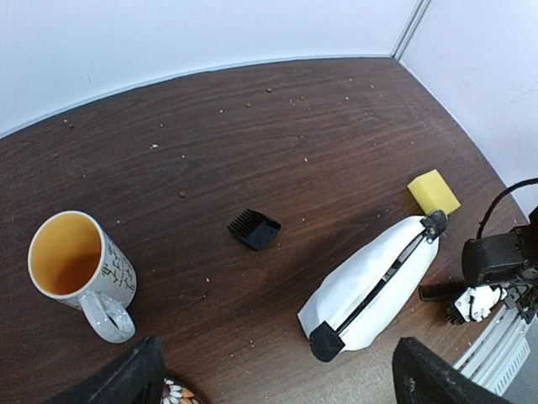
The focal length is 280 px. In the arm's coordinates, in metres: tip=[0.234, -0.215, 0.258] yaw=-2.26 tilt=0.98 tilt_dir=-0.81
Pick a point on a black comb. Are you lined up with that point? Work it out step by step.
Black comb: pixel (255, 229)
Going straight down, the gripper lands at: (241, 362)
Offset right in the image: about 0.009 m
Offset up in the image: about 0.175 m
Image right, in the arm's axes = (cos(yaw), sin(yaw)) = (cos(-2.26), sin(-2.26)) = (-0.636, -0.772)
Image up, in the arm's axes = (-sin(yaw), cos(yaw)) = (0.772, -0.636)
Move = offset right * image right + offset up * image up = 0.009 * (-0.636, -0.772) + 0.175 * (0.772, -0.636) = (0.129, -0.118) m
Goal = tip + move = (0.234, -0.215) + (0.129, -0.118) = (0.363, -0.333) m
Distance to move = sqrt(0.129^2 + (-0.118)^2) = 0.175 m
Lined up (within 0.02 m)? 0.175 >= 0.02, so no
